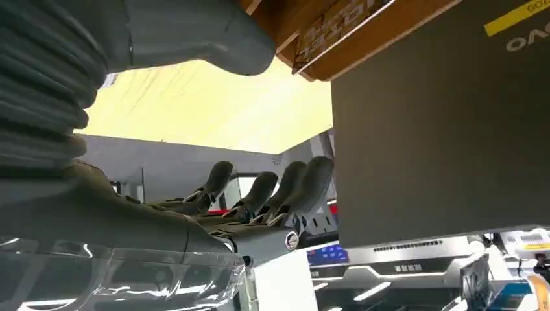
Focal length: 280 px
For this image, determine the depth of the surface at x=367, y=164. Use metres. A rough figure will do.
0.25 metres
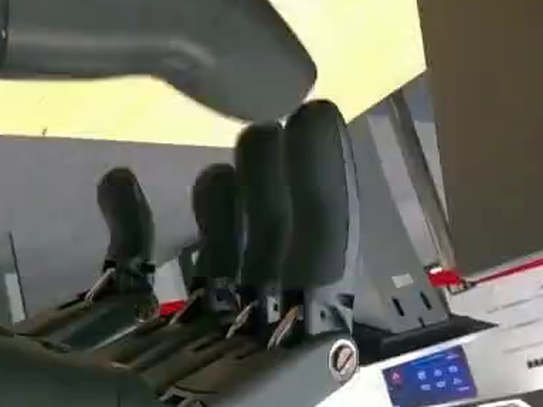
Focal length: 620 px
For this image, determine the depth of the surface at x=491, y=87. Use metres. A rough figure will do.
0.25 metres
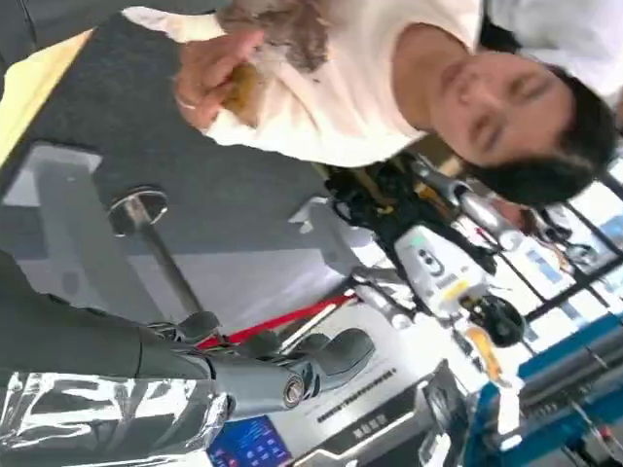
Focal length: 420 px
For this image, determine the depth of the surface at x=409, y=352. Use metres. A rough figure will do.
6.24 metres
